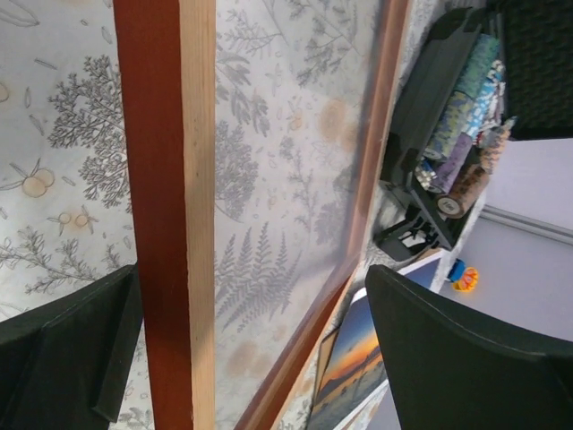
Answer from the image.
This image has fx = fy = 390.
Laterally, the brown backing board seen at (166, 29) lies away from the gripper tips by 2 cm left.
